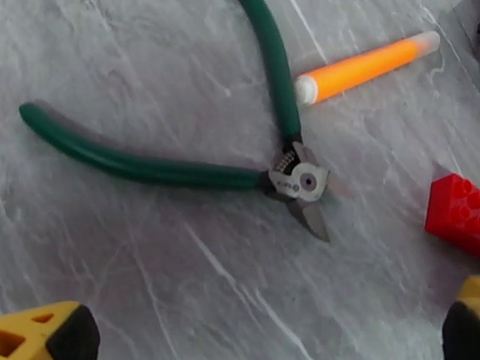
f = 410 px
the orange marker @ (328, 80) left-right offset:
right: 0.027 meters
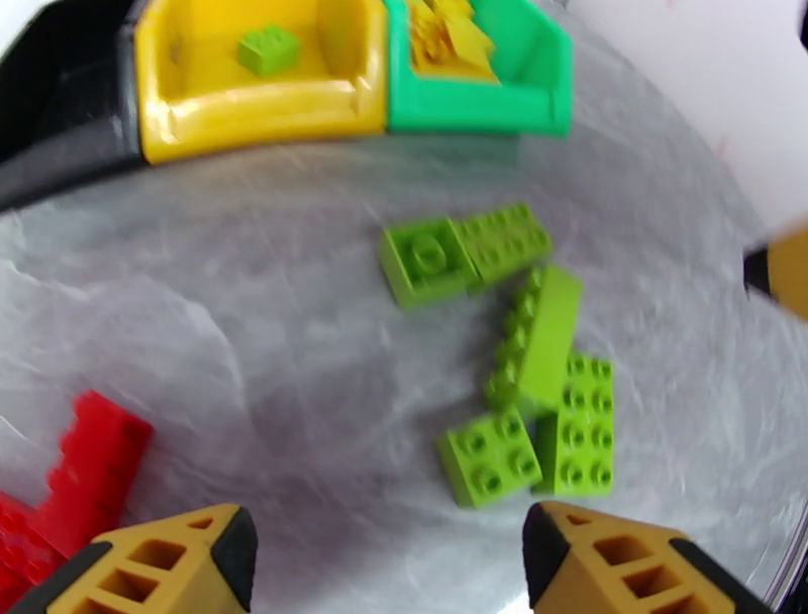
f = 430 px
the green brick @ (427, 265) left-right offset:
right: 0.014 meters
